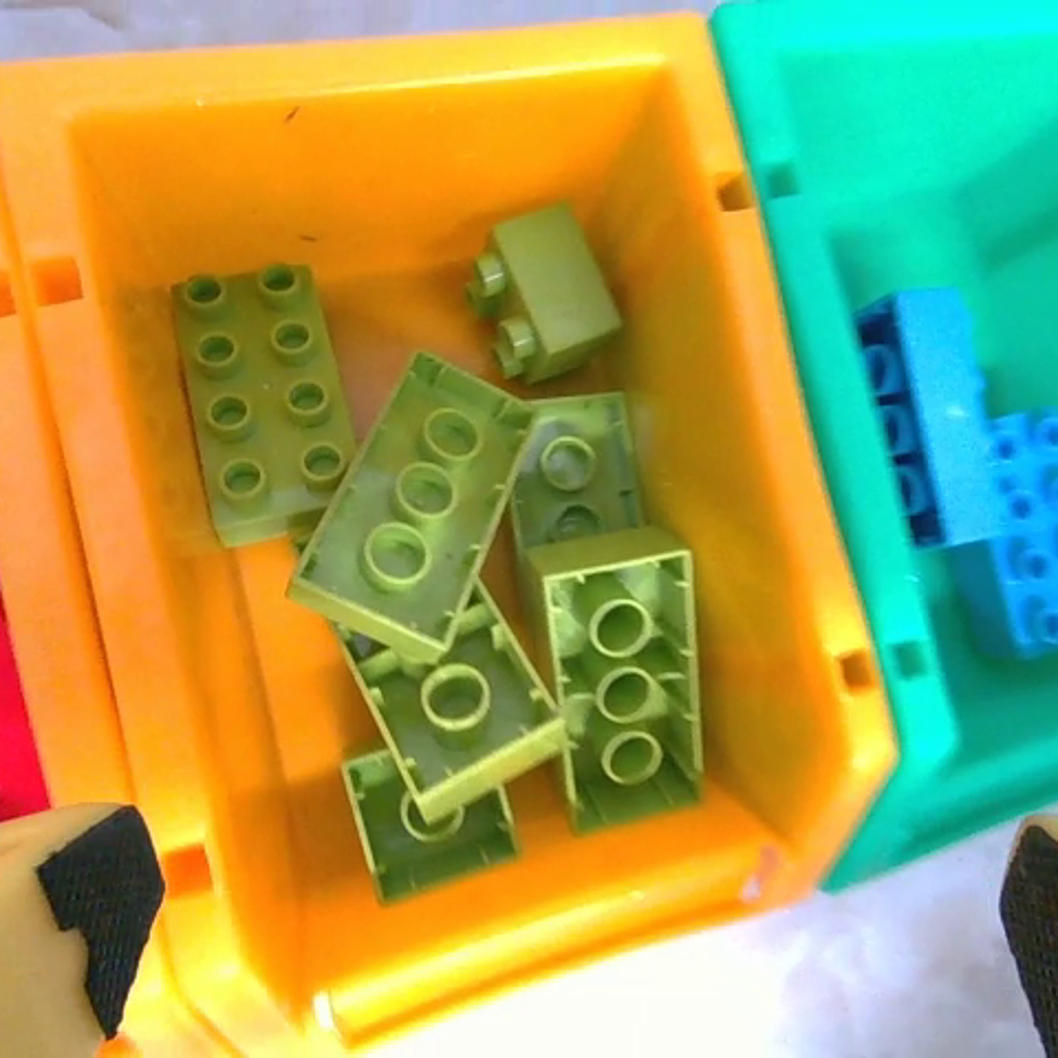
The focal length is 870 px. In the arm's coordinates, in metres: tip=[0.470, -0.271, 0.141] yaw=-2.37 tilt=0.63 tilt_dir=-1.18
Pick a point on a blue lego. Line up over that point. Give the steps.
Blue lego: at (1032, 589)
Where the gripper would land: (473, 763)
Error right in the image ≈ 0.152 m
Error up in the image ≈ 0.037 m
Image right, in the arm's axes = (cos(yaw), sin(yaw)) = (cos(-2.37), sin(-2.37)) = (-0.717, -0.697)
Image up, in the arm's axes = (-sin(yaw), cos(yaw)) = (0.697, -0.717)
Move = error right × image right + error up × image up = 0.152 × (-0.717, -0.697) + 0.037 × (0.697, -0.717) = (-0.083, -0.132) m
Goal = tip + move = (0.470, -0.271) + (-0.083, -0.132) = (0.387, -0.403) m
Distance to move = √((-0.083)² + (-0.132)²) = 0.156 m
Already lined up (within 0.02 m)? 0.156 ≥ 0.02, so no
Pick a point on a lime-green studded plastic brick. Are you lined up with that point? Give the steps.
Lime-green studded plastic brick: at (267, 406)
Where the gripper would land: (473, 763)
Error right in the image ≈ -0.042 m
Error up in the image ≈ 0.072 m
Image right, in the arm's axes = (cos(yaw), sin(yaw)) = (cos(-2.37), sin(-2.37)) = (-0.717, -0.697)
Image up, in the arm's axes = (-sin(yaw), cos(yaw)) = (0.697, -0.717)
Move = error right × image right + error up × image up = -0.042 × (-0.717, -0.697) + 0.072 × (0.697, -0.717) = (0.080, -0.022) m
Goal = tip + move = (0.470, -0.271) + (0.080, -0.022) = (0.550, -0.293) m
Distance to move = √(0.080² + (-0.022)²) = 0.083 m
Lined up (within 0.02 m)? 0.083 ≥ 0.02, so no
